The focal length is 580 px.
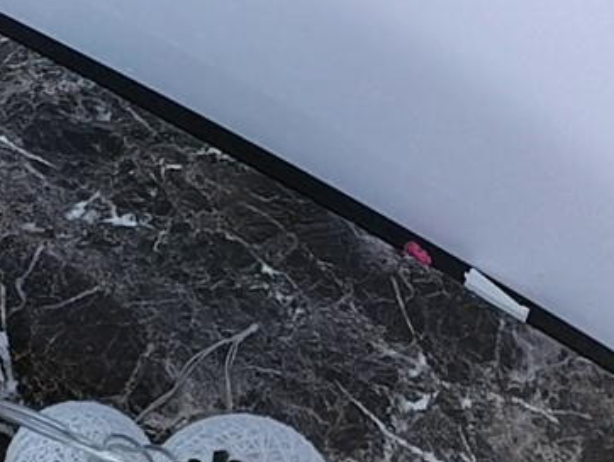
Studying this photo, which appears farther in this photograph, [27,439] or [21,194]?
[21,194]

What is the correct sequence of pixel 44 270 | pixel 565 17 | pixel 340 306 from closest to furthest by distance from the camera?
pixel 565 17 < pixel 44 270 < pixel 340 306

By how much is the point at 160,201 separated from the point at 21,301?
0.362 ft

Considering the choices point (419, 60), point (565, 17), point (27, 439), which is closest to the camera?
point (27, 439)

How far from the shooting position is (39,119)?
359 mm

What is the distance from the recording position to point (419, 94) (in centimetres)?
35.9

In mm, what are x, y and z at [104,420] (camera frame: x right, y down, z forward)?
(-60, 59, 163)

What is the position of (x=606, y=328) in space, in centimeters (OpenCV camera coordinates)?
(26.2, 8.6, 45.9)

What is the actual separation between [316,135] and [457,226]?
0.13 m

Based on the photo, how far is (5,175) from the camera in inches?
12.96

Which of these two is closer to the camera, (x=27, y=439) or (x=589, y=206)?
(x=27, y=439)

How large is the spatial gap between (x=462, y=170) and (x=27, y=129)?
29.7 centimetres

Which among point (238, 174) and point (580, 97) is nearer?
point (580, 97)

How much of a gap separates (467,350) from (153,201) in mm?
236

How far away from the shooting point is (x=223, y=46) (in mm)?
378

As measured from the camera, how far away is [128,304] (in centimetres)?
32.0

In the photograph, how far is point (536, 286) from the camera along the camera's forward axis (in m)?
0.45

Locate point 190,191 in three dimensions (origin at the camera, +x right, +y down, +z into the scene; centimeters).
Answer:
(-7.6, -2.6, 37.5)

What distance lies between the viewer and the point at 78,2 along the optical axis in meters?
0.39

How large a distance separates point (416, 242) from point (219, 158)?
16.7 centimetres

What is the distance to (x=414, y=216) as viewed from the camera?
0.44 metres

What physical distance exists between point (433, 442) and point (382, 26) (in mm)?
255

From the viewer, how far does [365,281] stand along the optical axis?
39.0 cm
